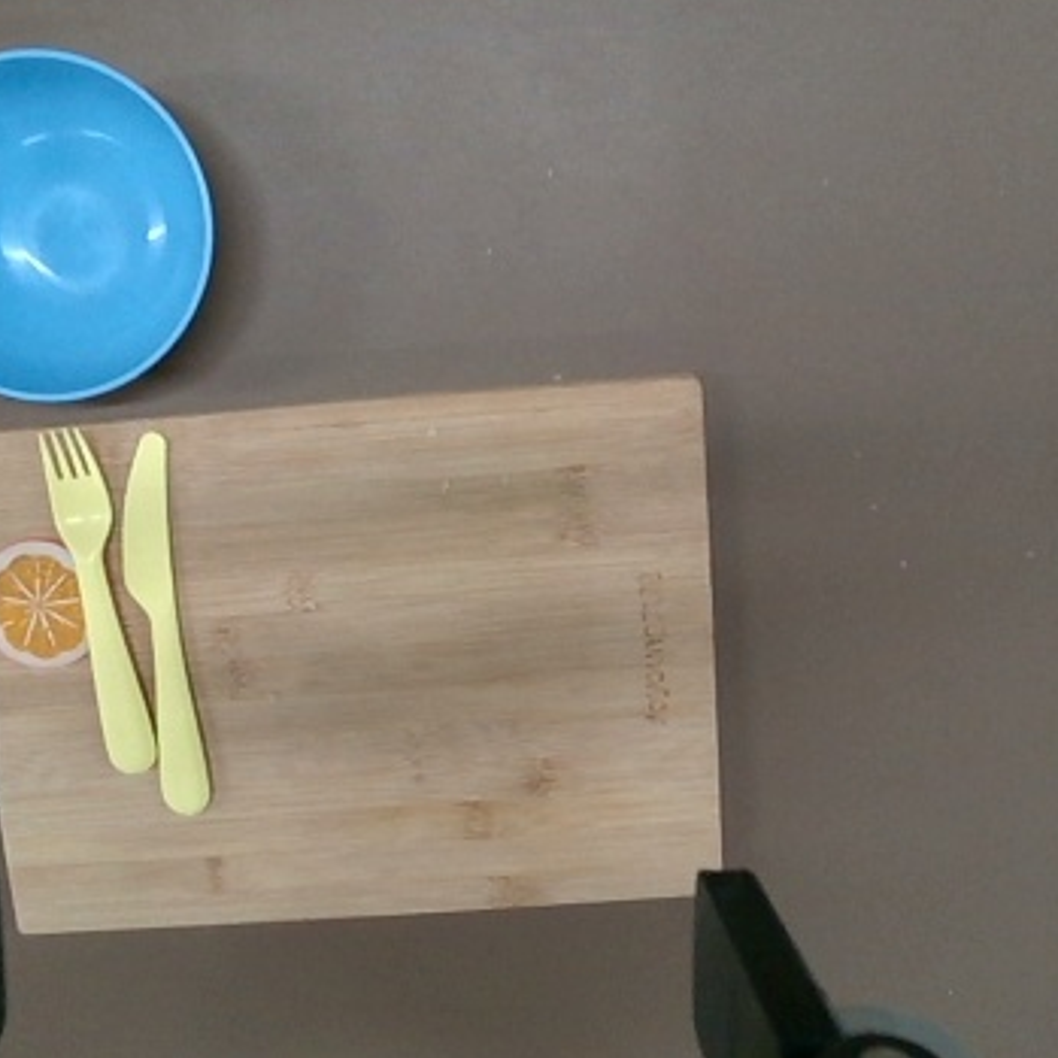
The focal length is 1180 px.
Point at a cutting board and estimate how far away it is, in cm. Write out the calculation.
Pixel: (356, 653)
Endpoints: (332, 404), (366, 912)
Span in the image = sqrt((366 - 332)^2 + (912 - 404)^2) = 509 px
True span ≈ 23.5 cm
Distance = focal length * true span / span in the image = 1180 * 23.5 / 509 = 54.5 cm
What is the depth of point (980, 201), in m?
0.495
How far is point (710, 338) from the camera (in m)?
0.507
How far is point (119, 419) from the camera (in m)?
0.519
